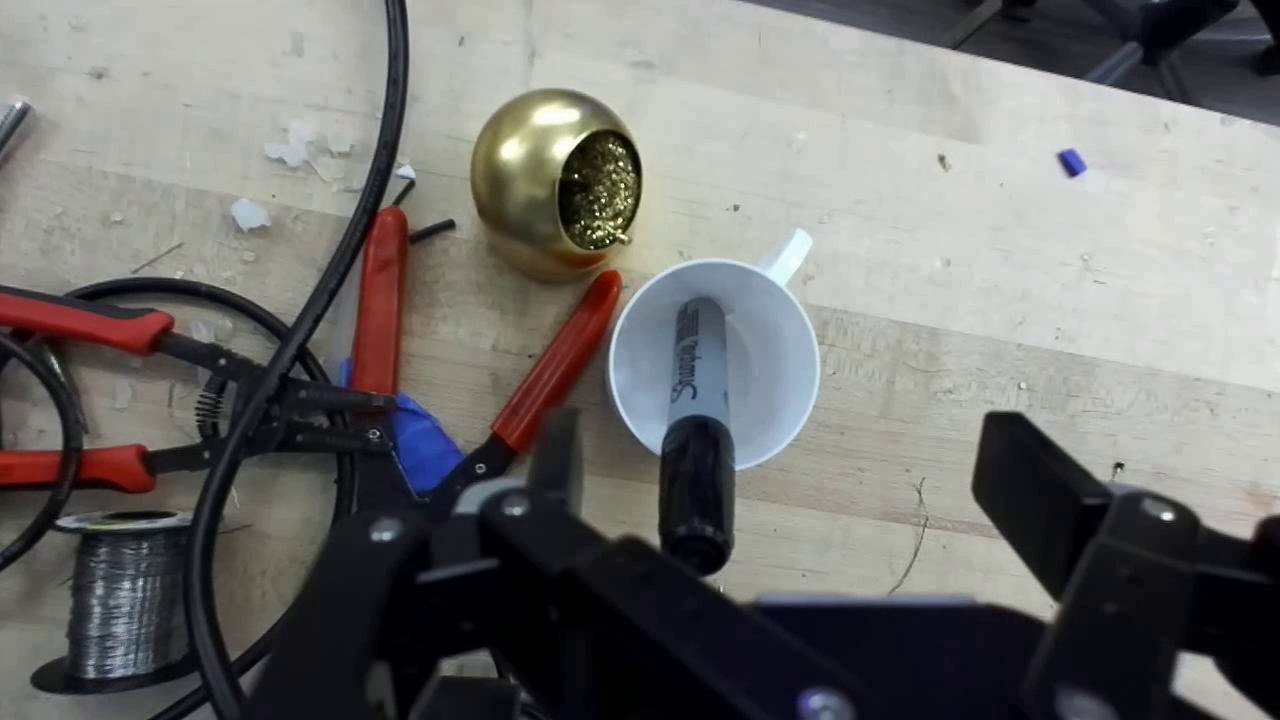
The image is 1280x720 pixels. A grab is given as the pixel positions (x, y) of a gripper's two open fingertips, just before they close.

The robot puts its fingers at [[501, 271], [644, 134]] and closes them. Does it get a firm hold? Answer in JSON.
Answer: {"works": true}

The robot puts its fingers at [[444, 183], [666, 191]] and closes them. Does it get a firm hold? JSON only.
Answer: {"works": true}

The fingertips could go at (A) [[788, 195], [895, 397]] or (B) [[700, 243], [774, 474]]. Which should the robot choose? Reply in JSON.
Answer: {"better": "B", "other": "slips"}

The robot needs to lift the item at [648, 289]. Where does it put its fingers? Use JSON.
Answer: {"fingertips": [[610, 294], [815, 416]]}

